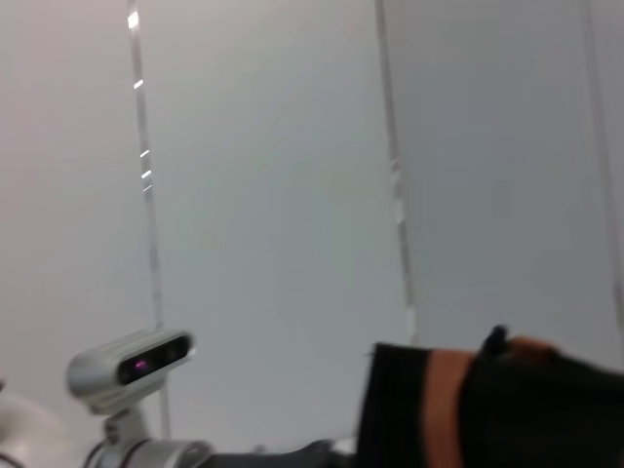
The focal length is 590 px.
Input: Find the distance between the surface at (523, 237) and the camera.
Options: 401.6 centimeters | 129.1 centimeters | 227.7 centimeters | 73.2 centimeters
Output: 73.2 centimeters
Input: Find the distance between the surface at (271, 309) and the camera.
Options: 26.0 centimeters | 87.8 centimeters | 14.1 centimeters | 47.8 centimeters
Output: 87.8 centimeters
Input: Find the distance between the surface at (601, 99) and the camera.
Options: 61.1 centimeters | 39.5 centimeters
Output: 61.1 centimeters
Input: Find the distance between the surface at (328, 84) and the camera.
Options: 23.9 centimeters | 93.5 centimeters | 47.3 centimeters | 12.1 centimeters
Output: 93.5 centimeters
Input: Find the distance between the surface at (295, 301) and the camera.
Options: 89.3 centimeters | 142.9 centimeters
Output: 89.3 centimeters
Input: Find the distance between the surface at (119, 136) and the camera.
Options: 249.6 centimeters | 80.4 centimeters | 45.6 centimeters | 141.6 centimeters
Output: 80.4 centimeters
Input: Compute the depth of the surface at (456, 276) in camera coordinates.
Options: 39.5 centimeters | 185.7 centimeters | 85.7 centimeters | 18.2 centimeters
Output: 85.7 centimeters
